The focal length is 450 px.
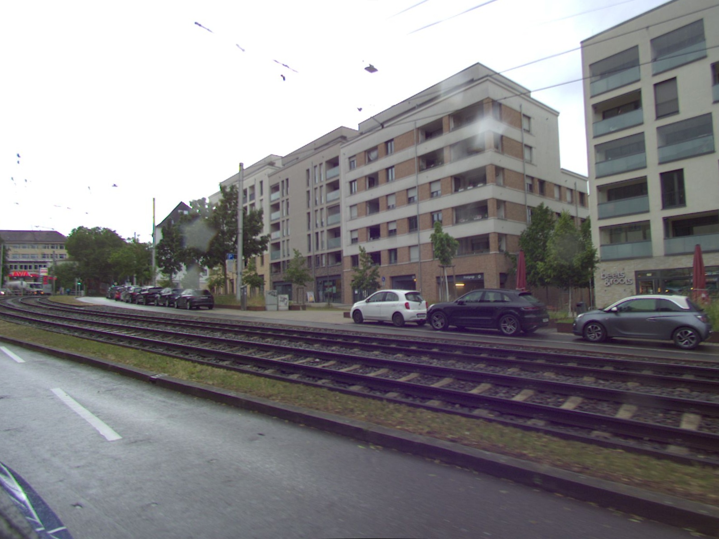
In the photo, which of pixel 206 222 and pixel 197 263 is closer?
pixel 206 222

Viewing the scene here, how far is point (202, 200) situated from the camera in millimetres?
41504

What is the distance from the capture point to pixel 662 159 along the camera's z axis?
27615 mm

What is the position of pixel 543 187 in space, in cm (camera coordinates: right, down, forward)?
(1822, -791, 4365)

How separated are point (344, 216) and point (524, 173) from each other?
70.4 feet

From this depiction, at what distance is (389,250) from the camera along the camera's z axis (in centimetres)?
4781

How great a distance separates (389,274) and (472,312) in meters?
31.5

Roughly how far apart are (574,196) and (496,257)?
54.5 feet

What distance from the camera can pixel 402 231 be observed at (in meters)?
45.9

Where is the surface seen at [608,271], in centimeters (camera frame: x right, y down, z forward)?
(1707, 13, 3012)

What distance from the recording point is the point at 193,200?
138 ft

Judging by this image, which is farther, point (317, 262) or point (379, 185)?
point (317, 262)

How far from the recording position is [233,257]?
111 ft

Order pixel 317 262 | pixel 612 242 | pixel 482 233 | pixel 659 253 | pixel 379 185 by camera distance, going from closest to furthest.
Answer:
pixel 659 253, pixel 612 242, pixel 482 233, pixel 379 185, pixel 317 262

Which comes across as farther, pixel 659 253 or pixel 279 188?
pixel 279 188

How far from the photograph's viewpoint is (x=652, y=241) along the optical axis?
2813 cm

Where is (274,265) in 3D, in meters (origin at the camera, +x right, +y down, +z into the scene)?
(-12.73, -0.57, 68.24)

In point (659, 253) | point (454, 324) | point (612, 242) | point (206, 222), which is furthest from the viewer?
point (206, 222)

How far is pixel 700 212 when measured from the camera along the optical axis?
2745cm

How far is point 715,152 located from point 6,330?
113 feet

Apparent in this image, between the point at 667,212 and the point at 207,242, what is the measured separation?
107 feet

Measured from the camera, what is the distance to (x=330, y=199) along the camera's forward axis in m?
56.7

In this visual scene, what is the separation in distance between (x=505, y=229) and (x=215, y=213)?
78.1ft
